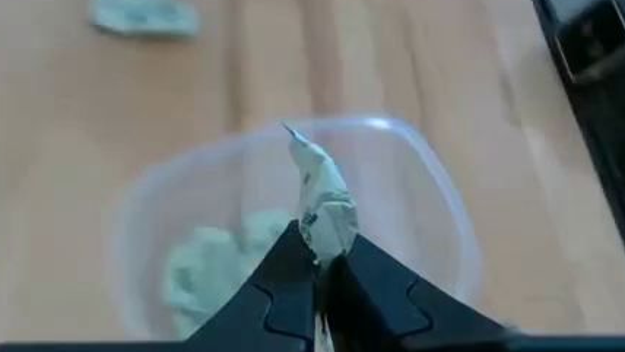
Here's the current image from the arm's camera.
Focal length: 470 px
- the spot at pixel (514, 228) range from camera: 274 mm
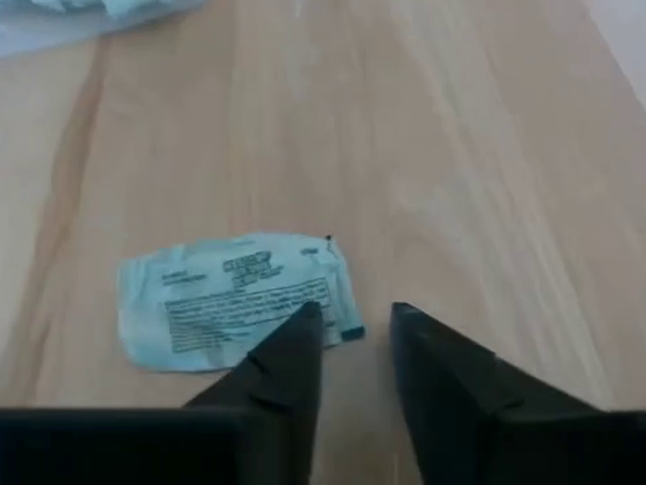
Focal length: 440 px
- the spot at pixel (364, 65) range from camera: 165 mm
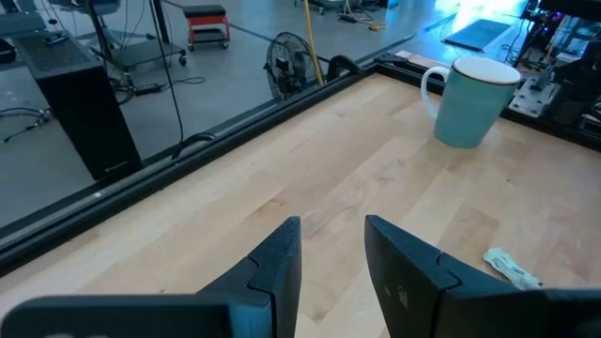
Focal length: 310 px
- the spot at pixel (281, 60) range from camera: 1780 mm
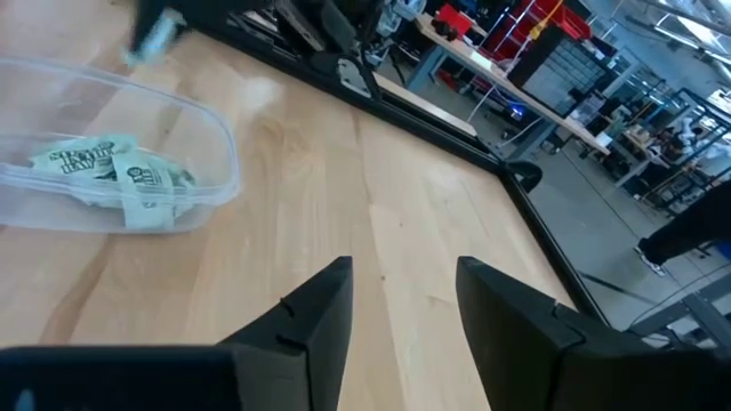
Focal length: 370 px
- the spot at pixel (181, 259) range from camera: 223 mm
